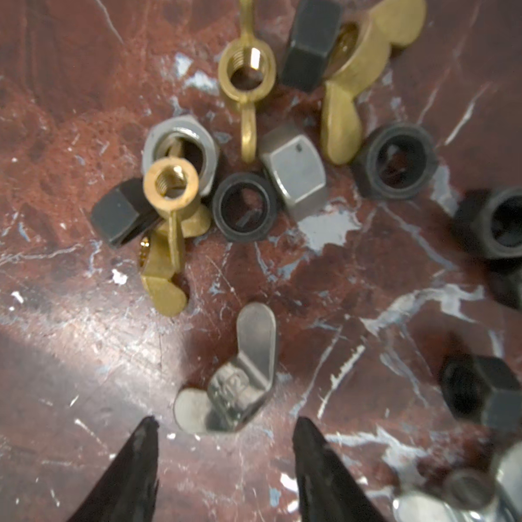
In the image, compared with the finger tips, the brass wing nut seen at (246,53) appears higher.
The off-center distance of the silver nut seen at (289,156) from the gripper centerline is 0.016 m to the right.
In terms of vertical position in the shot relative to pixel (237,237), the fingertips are further down.
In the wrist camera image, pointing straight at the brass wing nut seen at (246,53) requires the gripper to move up.
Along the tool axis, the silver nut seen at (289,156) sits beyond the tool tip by 0.019 m.
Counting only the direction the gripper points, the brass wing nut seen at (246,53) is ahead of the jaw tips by 0.041 m.
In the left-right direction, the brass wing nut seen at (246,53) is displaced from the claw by 0.005 m to the right.
